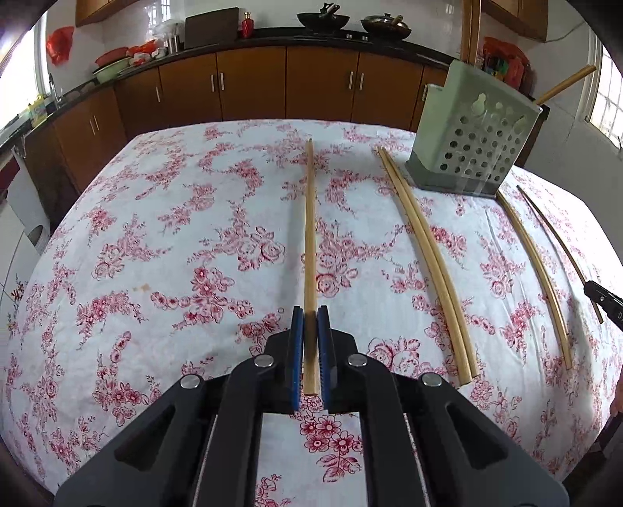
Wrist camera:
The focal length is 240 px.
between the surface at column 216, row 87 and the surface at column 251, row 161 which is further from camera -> I'd go with the surface at column 216, row 87.
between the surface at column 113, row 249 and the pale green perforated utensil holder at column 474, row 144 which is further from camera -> I'd go with the pale green perforated utensil holder at column 474, row 144.
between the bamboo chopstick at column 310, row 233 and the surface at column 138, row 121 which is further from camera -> I'd go with the surface at column 138, row 121.
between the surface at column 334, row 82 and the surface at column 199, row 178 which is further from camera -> I'd go with the surface at column 334, row 82.
